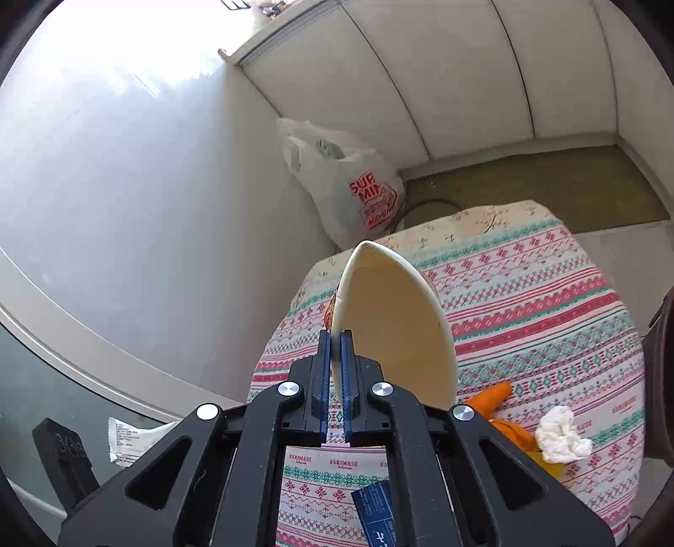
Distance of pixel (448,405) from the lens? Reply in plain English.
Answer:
I'd estimate 13.1 cm.
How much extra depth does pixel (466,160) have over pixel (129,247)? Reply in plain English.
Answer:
Estimated 41.0 cm.
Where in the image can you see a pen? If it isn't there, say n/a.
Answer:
n/a
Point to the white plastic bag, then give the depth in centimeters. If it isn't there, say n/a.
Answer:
(358,184), 76.1 cm
